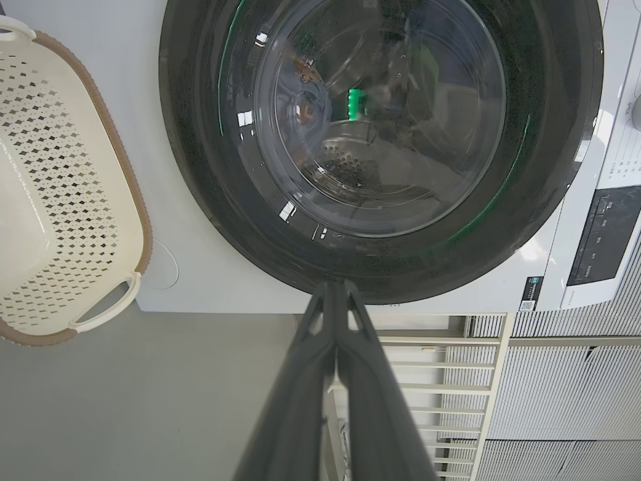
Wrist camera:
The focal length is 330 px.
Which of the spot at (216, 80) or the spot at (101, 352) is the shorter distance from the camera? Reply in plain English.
The spot at (216, 80) sits closer.
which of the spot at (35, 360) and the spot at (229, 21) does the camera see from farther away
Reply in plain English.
the spot at (35, 360)
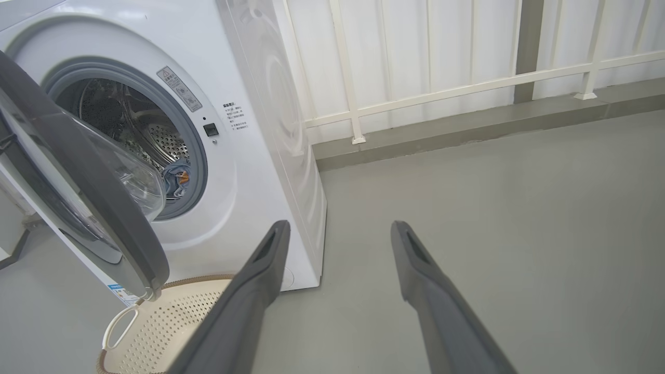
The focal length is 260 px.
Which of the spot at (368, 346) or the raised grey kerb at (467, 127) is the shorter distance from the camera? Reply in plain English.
The spot at (368, 346) sits closer.
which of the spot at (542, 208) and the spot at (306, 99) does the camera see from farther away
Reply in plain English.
the spot at (306, 99)
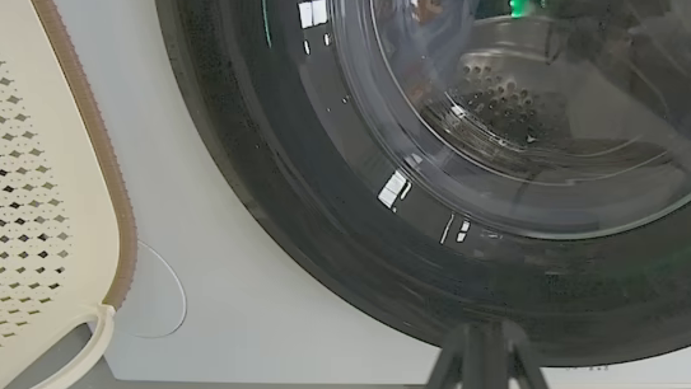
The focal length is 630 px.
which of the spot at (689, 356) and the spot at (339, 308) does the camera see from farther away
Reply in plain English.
the spot at (339, 308)
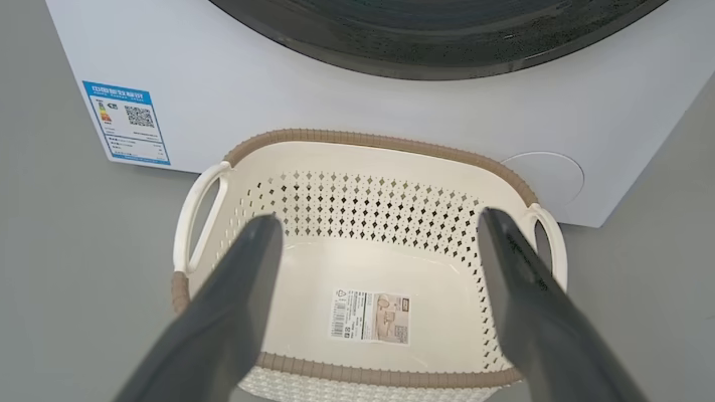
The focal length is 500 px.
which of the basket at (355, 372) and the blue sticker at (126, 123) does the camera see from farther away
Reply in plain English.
the blue sticker
